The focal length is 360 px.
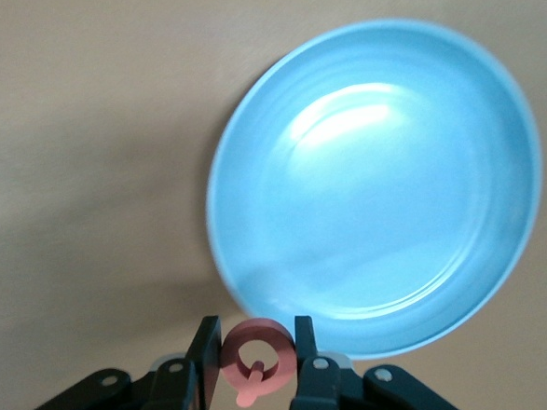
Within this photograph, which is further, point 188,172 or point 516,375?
point 516,375

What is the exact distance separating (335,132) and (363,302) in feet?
0.363

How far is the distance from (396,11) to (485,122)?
0.084 metres

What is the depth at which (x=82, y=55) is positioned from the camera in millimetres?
189

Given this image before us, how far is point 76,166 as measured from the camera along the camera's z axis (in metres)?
0.201

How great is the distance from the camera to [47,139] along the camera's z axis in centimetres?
19.6

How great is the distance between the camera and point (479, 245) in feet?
0.758

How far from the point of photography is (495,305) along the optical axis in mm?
258

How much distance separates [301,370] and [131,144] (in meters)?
0.151

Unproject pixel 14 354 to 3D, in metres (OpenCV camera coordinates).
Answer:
(-0.157, 0.091, 0.221)

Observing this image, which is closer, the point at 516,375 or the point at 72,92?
the point at 72,92

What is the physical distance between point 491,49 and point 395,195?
4.18 inches

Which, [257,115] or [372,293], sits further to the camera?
[372,293]

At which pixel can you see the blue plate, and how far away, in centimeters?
(372, 191), 22.1 centimeters

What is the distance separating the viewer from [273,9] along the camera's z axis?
195 mm

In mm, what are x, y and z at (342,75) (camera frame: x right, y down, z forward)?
(38, -72, 199)

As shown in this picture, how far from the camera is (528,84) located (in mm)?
223

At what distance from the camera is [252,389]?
15.3cm
